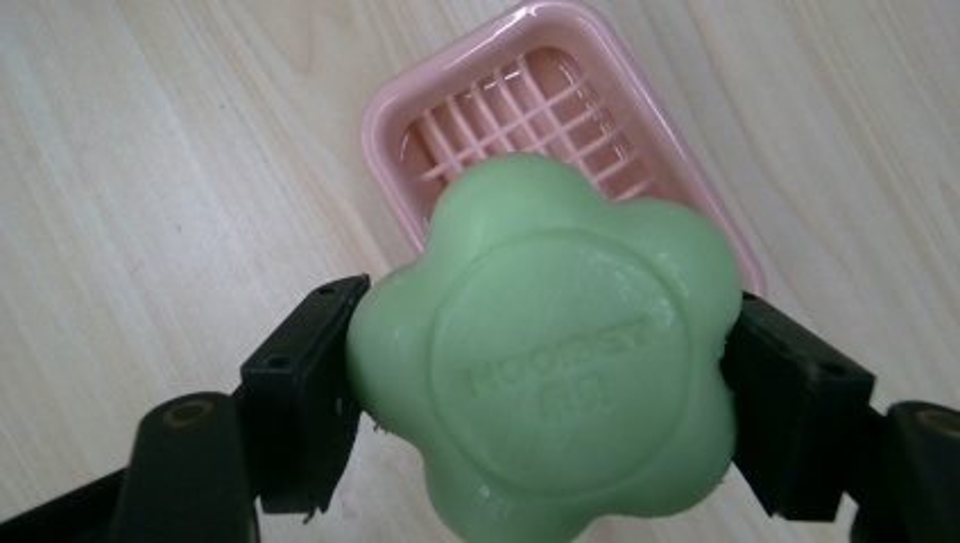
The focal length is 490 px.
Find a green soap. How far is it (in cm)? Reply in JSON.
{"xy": [535, 345], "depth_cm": 6.7}
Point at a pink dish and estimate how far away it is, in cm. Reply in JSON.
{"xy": [535, 87], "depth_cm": 15.3}
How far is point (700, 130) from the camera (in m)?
0.18
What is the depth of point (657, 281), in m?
0.07
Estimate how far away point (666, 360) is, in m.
0.07
